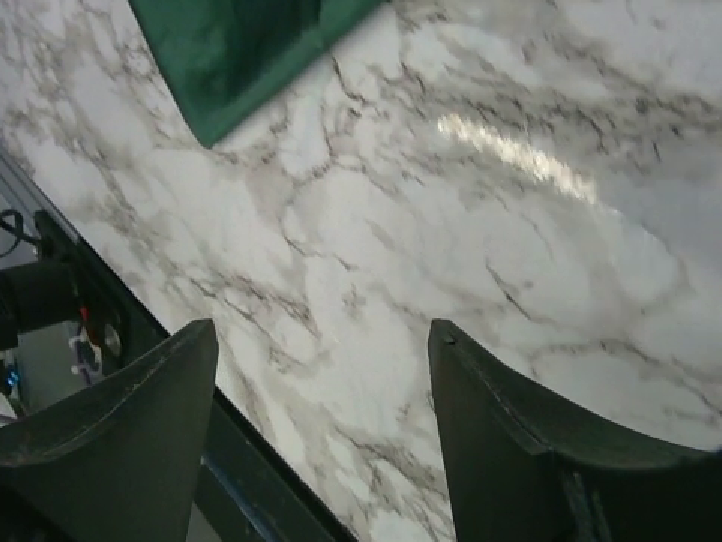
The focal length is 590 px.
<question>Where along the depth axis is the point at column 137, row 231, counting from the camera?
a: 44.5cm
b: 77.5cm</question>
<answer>a</answer>
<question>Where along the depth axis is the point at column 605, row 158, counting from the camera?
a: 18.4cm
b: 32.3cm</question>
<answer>a</answer>
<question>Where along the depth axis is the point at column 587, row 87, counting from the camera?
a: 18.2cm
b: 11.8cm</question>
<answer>a</answer>
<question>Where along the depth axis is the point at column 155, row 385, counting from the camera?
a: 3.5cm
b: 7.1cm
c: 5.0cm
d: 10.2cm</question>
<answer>d</answer>
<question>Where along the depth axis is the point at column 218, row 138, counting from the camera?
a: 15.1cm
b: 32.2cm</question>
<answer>b</answer>
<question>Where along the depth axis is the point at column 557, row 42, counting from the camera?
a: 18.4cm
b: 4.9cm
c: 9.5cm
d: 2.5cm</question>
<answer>a</answer>
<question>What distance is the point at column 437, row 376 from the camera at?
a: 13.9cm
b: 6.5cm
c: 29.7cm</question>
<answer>a</answer>
